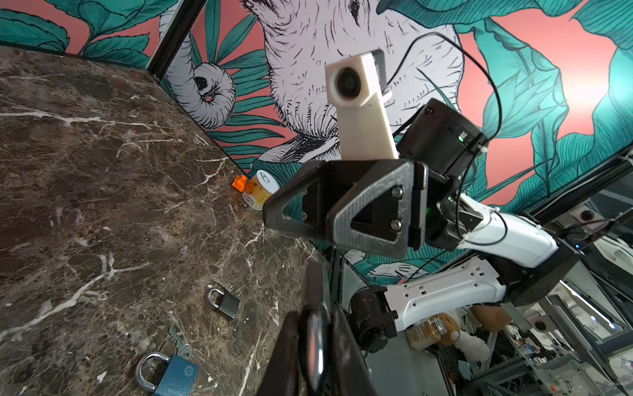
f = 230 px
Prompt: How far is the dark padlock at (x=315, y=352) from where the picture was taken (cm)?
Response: Around 7.2cm.

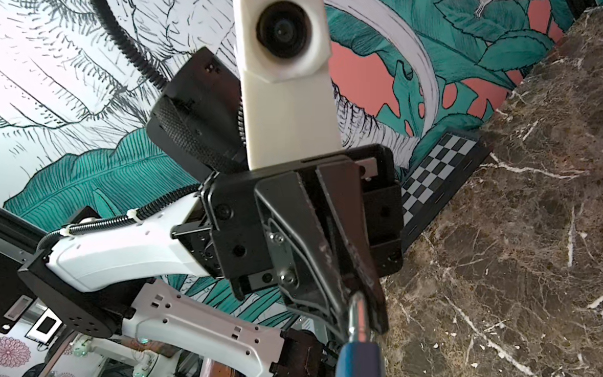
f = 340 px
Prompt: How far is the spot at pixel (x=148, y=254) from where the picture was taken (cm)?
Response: Around 33.5cm.

